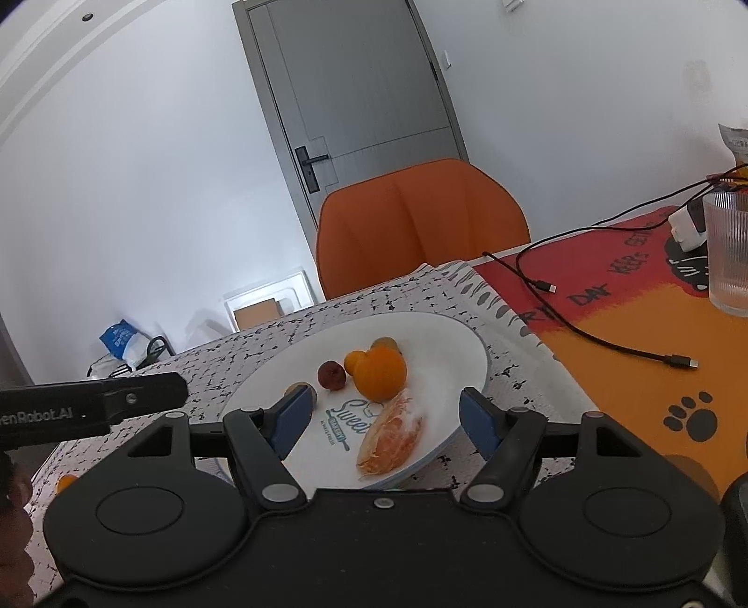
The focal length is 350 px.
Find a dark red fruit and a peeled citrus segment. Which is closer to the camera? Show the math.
Dark red fruit: pixel (331, 374), depth ≈ 28.8 cm
Peeled citrus segment: pixel (393, 435), depth ≈ 19.6 cm
Compare the depths: 19.6 < 28.8
Closer: peeled citrus segment
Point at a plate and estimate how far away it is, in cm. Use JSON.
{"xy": [449, 346], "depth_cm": 26.3}
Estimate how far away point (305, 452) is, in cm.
23.2
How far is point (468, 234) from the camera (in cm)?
76.9
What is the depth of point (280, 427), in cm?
10.1
